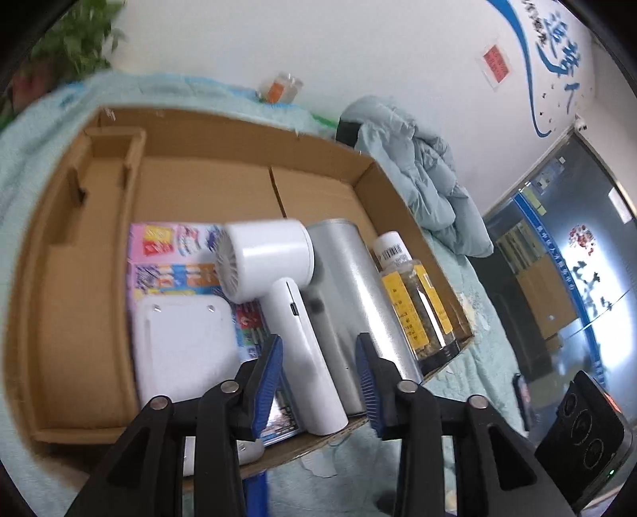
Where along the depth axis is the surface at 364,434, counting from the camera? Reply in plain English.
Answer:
The distance from the camera to the surface at 364,434 is 8.2 inches.
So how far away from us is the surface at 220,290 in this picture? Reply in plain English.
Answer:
The range from the camera to the surface at 220,290 is 6.9 inches.
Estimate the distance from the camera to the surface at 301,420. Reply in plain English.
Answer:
Seen from the camera, the surface at 301,420 lies at a depth of 5.7 inches.
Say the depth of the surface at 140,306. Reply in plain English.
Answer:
Seen from the camera, the surface at 140,306 lies at a depth of 4.6 inches.
